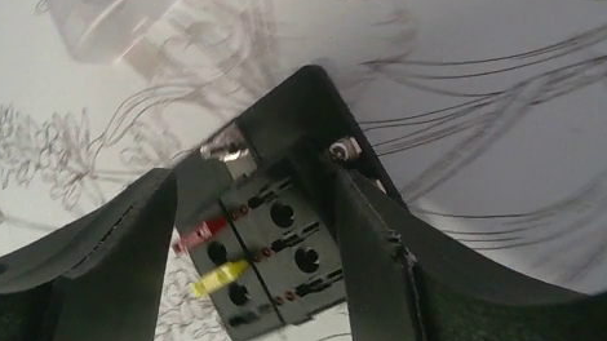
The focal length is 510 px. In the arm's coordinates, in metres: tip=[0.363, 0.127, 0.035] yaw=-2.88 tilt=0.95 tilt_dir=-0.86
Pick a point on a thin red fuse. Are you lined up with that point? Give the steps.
Thin red fuse: at (209, 227)
Spot straight below the gripper: (268, 174)
Gap right in the picture ~ -0.022 m
Gap up in the picture ~ -0.020 m
Picture right, in the arm's axes = (cos(yaw), sin(yaw)) = (cos(-2.88), sin(-2.88)) = (-0.966, -0.259)
Picture up, in the arm's axes = (-sin(yaw), cos(yaw)) = (0.259, -0.966)
Move = gap right * picture right + gap up * picture up = -0.022 * (-0.966, -0.259) + (-0.020) * (0.259, -0.966) = (0.016, 0.025) m
New position = tip + move = (0.363, 0.127) + (0.016, 0.025) = (0.379, 0.152) m
Distance to move = sqrt(0.016**2 + 0.025**2) = 0.030 m
Lined up (within 0.02 m)? 0.030 >= 0.02, so no
